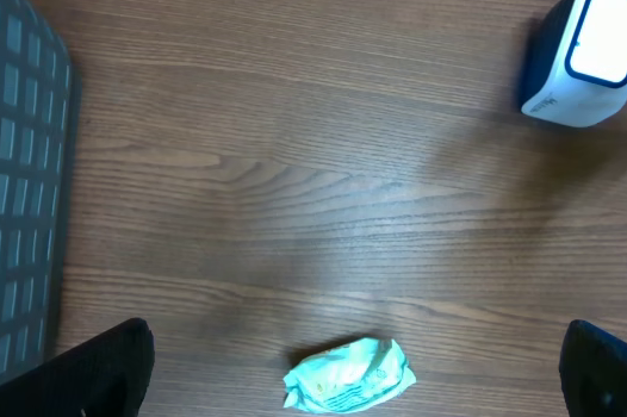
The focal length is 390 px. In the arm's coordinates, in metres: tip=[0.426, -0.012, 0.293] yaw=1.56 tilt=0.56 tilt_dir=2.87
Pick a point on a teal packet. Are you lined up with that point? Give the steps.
Teal packet: pixel (347, 378)
Going straight down, the gripper lands at: (302, 262)
Offset right in the image ≈ 0.040 m
Offset up in the image ≈ -0.101 m
Image right, in the arm's axes = (cos(yaw), sin(yaw)) = (cos(1.56), sin(1.56)) = (0.011, 1.000)
Image up, in the arm's axes = (-sin(yaw), cos(yaw)) = (-1.000, 0.011)
Move = offset right · image right + offset up · image up = 0.040 · (0.011, 1.000) + (-0.101) · (-1.000, 0.011) = (0.101, 0.039) m
Target = tip + move = (0.426, -0.012) + (0.101, 0.039) = (0.527, 0.027) m
Distance to move = √(0.101² + 0.039²) = 0.108 m
Lined up (within 0.02 m)? 0.108 ≥ 0.02, so no
